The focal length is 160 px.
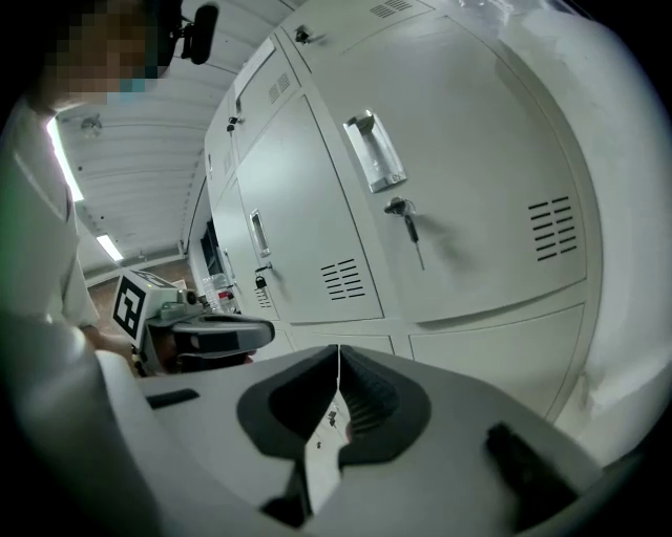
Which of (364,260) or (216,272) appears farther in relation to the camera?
(216,272)

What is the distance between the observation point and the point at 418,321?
0.182 meters

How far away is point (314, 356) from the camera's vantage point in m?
0.091

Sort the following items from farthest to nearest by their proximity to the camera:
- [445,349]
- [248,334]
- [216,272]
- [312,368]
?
1. [216,272]
2. [445,349]
3. [248,334]
4. [312,368]

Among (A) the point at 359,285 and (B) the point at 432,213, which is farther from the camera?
(A) the point at 359,285

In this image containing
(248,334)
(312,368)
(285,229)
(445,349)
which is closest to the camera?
(312,368)

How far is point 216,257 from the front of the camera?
2545 mm

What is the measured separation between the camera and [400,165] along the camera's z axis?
0.152 metres

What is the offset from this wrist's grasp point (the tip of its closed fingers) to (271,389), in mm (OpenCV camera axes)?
(-20, -5, -56)

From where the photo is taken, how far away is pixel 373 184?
6.73 inches

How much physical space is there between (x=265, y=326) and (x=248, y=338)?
0.021 m

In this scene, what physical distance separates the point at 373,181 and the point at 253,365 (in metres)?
0.201

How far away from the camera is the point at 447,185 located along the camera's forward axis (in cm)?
13.5

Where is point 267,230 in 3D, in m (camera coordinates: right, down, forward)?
(-0.157, -0.081, 0.324)

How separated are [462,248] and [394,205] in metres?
0.087

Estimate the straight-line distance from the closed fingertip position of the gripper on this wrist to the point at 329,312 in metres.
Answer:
0.180

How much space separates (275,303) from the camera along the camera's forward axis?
39.2 centimetres

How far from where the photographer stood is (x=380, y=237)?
0.184 metres

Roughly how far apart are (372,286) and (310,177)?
0.202 meters

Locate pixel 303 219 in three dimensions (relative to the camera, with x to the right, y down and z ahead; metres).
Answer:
(-0.061, -0.082, 0.265)

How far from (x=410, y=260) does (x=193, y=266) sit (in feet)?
14.902

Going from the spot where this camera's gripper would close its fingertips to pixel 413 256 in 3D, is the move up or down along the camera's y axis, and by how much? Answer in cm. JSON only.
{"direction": "up", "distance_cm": 6.5}

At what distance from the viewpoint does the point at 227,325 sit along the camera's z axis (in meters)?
0.143

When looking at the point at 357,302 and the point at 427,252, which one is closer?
the point at 427,252

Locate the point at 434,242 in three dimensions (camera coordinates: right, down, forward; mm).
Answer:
(103, -26, 155)

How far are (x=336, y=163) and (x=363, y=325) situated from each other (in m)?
0.260

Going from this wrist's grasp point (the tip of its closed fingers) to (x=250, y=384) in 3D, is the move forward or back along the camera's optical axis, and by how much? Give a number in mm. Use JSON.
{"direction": "back", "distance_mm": 55}
